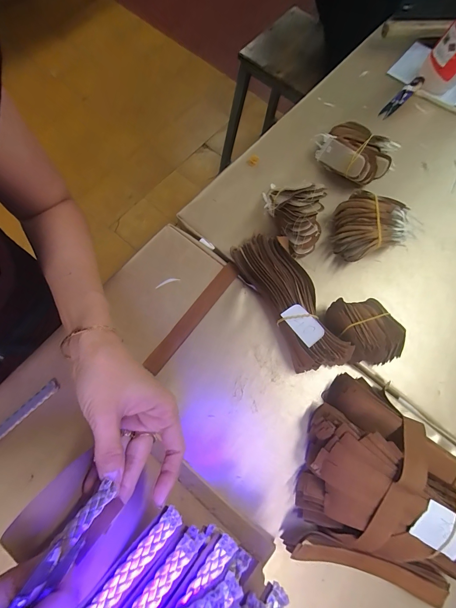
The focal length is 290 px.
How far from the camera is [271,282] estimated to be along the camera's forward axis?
351mm

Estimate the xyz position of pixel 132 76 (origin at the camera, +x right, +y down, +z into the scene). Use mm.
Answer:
(-428, -1018, 1277)

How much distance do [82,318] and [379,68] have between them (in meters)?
0.60

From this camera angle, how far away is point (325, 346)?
31.1 cm

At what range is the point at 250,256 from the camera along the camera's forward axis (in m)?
0.36

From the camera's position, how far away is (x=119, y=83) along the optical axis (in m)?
1.30

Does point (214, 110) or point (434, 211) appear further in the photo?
point (214, 110)

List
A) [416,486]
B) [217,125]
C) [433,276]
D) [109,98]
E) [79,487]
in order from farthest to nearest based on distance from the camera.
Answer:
[109,98] → [217,125] → [433,276] → [416,486] → [79,487]

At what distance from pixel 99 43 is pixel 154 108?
14.21 inches

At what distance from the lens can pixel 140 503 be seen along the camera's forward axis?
9.38 inches

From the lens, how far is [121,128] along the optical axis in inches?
52.49

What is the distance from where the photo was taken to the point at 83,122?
1317 mm

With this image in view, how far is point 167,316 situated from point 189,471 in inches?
6.97

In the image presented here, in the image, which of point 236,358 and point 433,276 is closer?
point 236,358

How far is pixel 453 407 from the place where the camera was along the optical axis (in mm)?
343

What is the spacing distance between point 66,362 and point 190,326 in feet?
0.50

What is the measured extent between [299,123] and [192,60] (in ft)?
3.78

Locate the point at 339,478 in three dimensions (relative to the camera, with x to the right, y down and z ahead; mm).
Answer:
(107, 168, 273)

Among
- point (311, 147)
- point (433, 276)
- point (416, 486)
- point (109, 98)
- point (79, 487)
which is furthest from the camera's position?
point (109, 98)

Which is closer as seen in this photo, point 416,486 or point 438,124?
point 416,486

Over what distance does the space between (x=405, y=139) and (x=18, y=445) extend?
2.233ft

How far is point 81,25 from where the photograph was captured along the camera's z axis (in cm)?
126.4

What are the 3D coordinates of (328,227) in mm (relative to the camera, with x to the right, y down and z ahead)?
(141, -107, 400)
